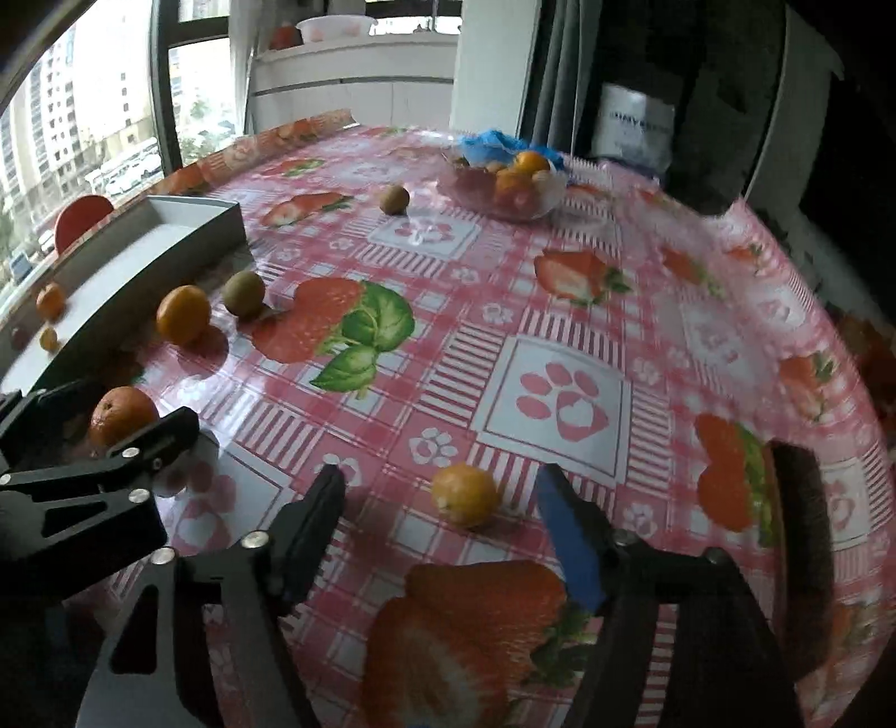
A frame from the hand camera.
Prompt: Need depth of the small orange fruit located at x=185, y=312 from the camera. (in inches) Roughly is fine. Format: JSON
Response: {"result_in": 6}

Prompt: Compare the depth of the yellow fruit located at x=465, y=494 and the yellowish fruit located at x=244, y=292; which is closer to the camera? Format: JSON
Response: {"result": "yellow fruit"}

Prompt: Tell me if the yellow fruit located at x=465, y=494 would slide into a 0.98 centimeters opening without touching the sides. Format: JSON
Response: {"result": false}

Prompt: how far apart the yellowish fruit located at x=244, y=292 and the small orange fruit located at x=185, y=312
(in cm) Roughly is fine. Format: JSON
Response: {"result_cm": 4}

